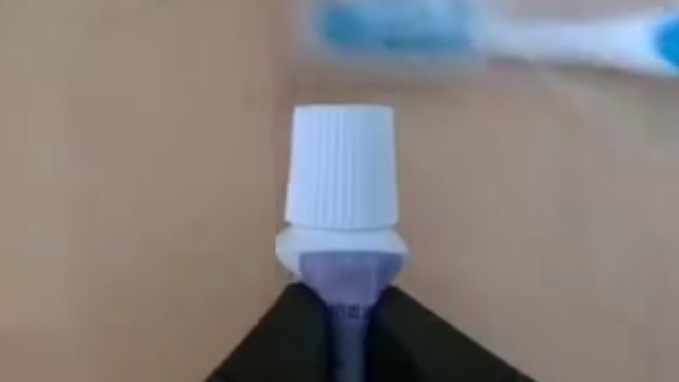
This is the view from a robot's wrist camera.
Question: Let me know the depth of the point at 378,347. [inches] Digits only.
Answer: 3.6

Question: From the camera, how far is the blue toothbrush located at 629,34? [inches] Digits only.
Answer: 5.6

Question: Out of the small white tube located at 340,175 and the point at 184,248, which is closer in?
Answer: small white tube located at 340,175

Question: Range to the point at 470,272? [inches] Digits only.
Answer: 5.7

